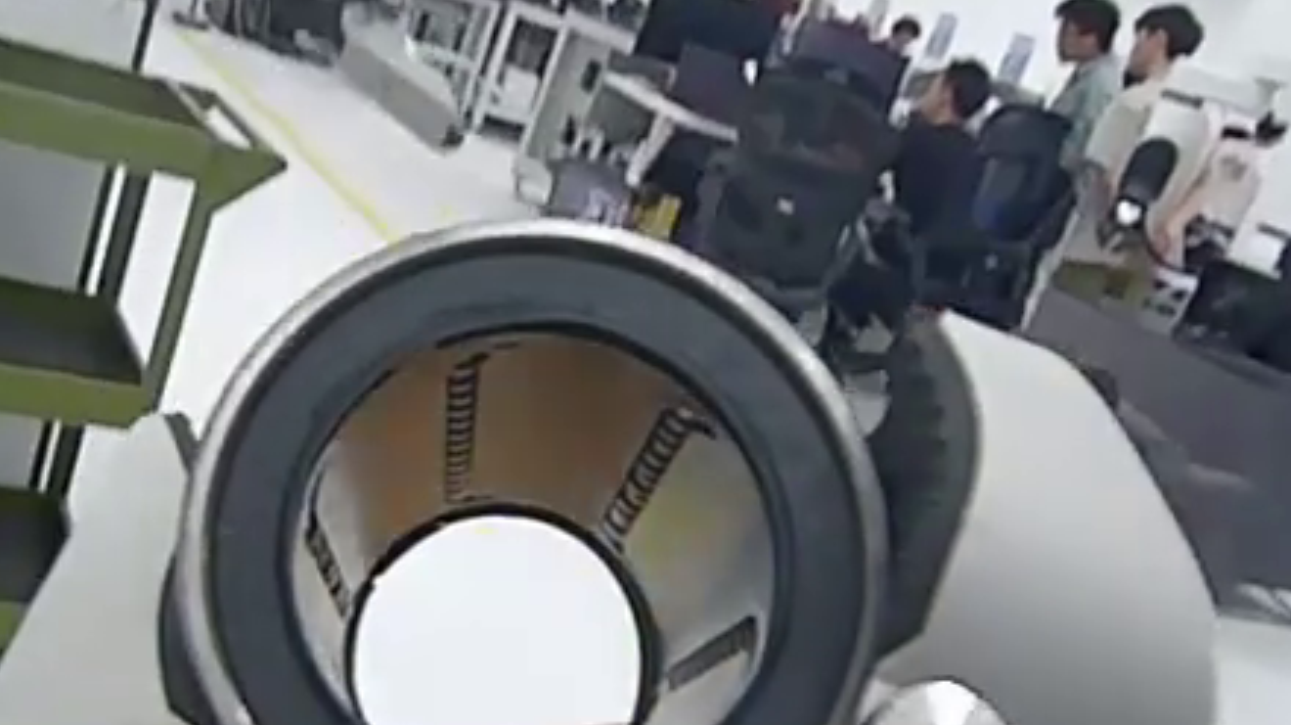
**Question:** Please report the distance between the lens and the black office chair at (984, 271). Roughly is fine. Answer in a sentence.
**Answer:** I'd say 383 centimeters.

